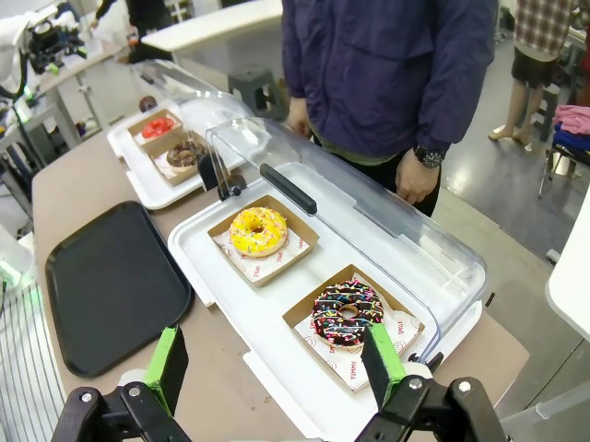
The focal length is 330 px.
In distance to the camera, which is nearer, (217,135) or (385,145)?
(217,135)

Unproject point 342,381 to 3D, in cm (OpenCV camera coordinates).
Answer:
(5.8, 19.2, 38.3)

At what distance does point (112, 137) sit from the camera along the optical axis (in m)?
0.839

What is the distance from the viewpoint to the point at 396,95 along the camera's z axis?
0.554 metres

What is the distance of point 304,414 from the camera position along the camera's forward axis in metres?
0.351

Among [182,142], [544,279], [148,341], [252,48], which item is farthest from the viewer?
[252,48]

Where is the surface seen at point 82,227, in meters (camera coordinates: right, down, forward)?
(-0.470, 0.001, 0.633)

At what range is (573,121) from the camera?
1.256 m

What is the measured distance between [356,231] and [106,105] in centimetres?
334.8

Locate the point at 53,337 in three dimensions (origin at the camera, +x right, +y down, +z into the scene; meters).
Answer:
(-0.440, 0.200, 0.469)

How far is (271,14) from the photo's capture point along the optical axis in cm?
169.6

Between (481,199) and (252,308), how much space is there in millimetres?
1718

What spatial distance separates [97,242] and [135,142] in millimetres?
346

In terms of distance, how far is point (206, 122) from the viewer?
564mm

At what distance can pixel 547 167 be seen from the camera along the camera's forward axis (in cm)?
173.0

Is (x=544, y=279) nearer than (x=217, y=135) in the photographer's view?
No

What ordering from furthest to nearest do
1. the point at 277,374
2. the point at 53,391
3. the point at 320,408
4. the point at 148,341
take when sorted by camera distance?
the point at 53,391, the point at 148,341, the point at 277,374, the point at 320,408

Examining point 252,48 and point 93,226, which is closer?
point 93,226

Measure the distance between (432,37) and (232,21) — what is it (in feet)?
5.355

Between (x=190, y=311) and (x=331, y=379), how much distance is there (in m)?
0.237

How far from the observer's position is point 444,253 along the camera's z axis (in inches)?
13.33

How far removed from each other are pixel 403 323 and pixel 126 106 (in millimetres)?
3120

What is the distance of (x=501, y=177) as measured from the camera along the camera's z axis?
1835 mm
